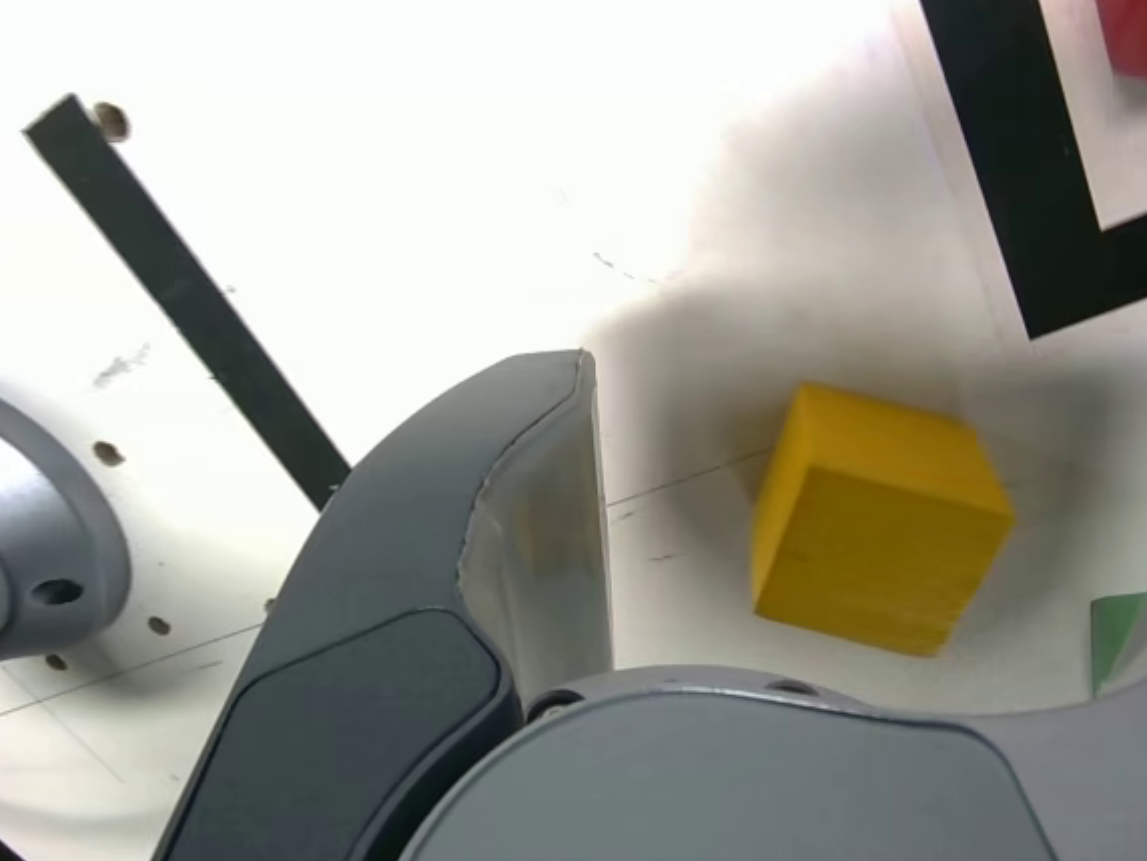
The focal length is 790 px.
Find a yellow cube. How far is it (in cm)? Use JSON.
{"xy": [883, 508], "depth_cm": 15.0}
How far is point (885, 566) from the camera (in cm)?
15.6
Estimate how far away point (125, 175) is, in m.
0.190
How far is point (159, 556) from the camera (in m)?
0.253
